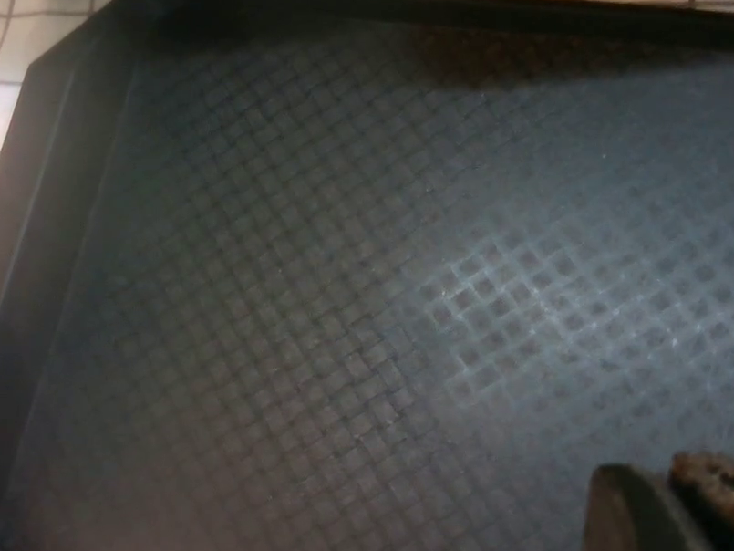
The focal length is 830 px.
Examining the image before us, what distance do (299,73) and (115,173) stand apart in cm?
10.3

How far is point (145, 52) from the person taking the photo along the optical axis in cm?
42.2

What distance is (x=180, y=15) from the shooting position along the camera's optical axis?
0.423 m

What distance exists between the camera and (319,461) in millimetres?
349

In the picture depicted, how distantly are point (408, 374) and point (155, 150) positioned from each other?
0.552 feet

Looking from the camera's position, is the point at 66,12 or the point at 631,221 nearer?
the point at 631,221

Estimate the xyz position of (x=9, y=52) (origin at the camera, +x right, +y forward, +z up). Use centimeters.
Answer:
(-18.7, 43.8, 11.7)

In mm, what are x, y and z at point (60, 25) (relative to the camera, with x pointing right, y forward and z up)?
(-159, 436, 130)

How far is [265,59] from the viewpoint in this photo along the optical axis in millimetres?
406

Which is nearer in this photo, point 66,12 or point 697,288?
point 697,288

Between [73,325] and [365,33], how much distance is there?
0.196 m

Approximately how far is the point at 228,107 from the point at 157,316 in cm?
10.7

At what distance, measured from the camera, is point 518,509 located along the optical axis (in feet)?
1.073

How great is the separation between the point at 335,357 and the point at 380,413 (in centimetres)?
3.2

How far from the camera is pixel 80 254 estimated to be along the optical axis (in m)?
0.398

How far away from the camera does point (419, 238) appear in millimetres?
366

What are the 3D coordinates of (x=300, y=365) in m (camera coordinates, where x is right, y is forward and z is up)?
(-0.029, 0.362, -0.040)

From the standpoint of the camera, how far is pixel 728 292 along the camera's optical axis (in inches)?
13.10

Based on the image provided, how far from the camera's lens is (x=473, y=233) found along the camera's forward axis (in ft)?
1.185

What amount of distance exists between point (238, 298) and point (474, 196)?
11.6cm

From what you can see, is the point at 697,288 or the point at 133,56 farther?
the point at 133,56
